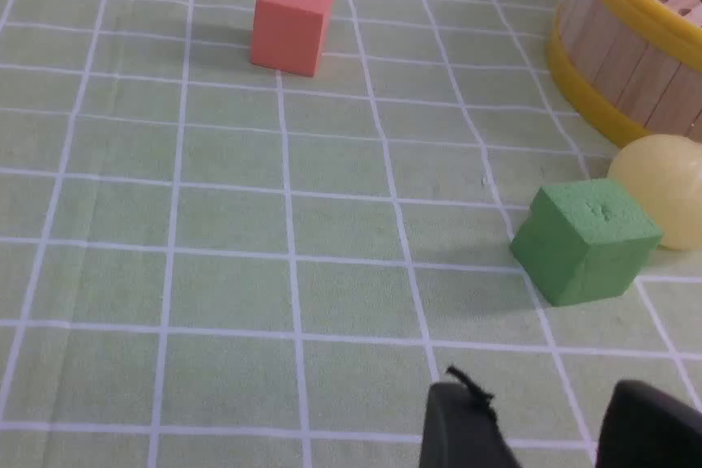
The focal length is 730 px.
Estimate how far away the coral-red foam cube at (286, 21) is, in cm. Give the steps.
Real size ≈ 3.7 cm
Edge pixels: (253, 14), (326, 31)
Apparent size = sqrt((326 - 253)^2 + (31 - 14)^2) = 75 px
Depth = focal length * real size / apparent size = 730 * 3.7 / 75 = 36.0 cm
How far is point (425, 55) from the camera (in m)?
0.41
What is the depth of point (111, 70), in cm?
36.4
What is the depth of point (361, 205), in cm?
31.5
